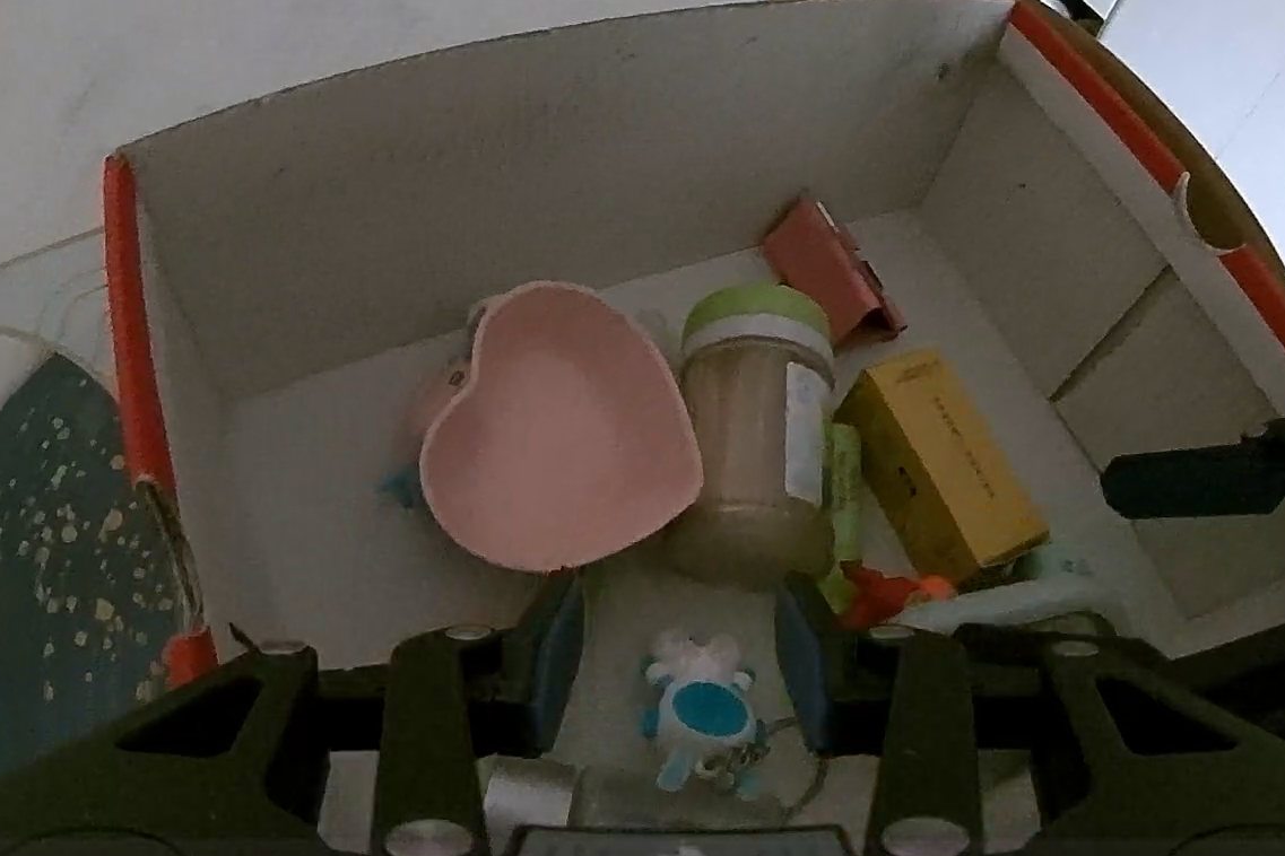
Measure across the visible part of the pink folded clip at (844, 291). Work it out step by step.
True size ≈ 5.7 cm
Opposite edges: (780, 215), (885, 339)
Size in pixels = √((885 − 780)² + (339 − 215)²) = 162 px
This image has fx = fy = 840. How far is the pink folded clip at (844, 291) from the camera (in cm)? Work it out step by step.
Distance = focal length × true size / size in pixels = 840 × 5.7 / 162 = 29.6 cm
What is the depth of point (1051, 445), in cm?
27.7
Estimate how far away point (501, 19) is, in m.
0.344
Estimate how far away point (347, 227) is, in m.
0.209
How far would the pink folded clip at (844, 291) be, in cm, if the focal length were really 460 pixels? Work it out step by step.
Distance = focal length × true size / size in pixels = 460 × 5.7 / 162 = 16.2 cm
